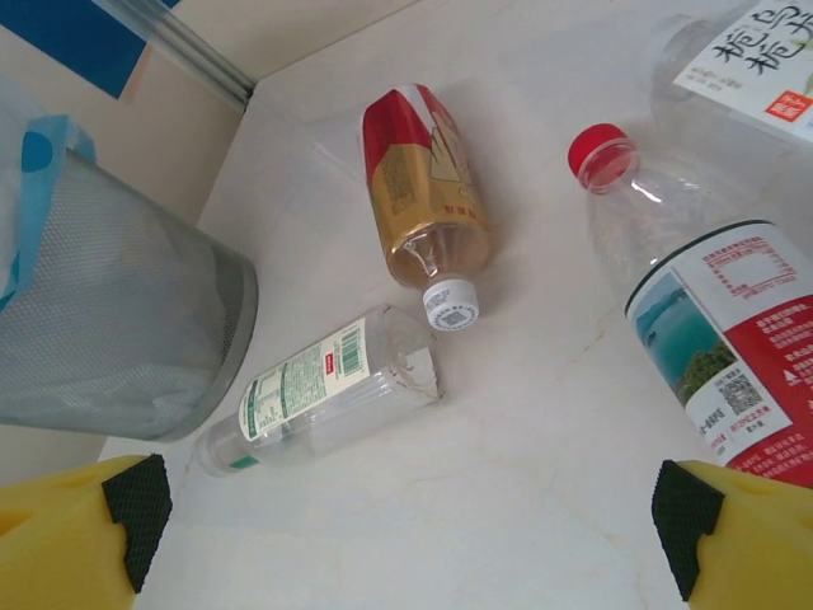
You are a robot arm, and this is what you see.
**Question:** Does the end effector have to travel left to line up with the red-capped bottle seen at x=713, y=343? Reply YES or NO.
**Answer:** NO

**Question:** Robot, how far forward along the approach axis is the red-capped bottle seen at x=713, y=343 from your fingertips, in mm?
**Answer:** about 82 mm

